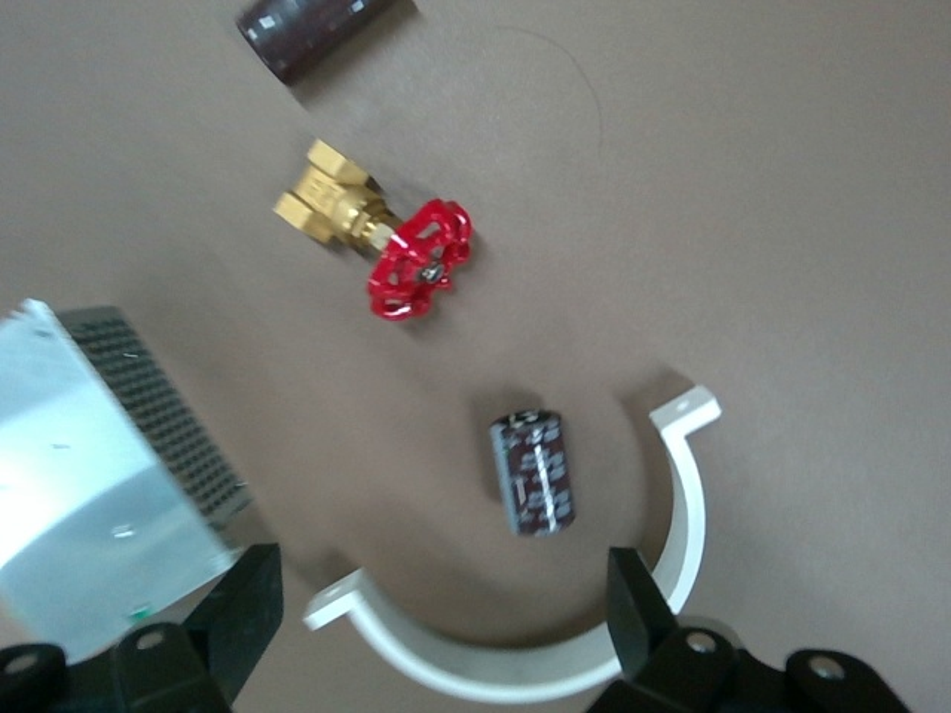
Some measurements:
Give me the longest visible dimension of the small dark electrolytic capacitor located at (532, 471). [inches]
approx. 2.1 inches
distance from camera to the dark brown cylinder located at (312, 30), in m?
approx. 0.216 metres
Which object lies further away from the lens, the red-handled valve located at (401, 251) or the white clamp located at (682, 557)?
the white clamp
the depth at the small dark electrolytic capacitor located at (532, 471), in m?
approx. 0.236 metres
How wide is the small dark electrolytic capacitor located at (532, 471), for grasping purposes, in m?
approx. 0.030 metres
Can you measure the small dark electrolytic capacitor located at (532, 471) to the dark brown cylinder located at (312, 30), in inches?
approx. 7.5 inches
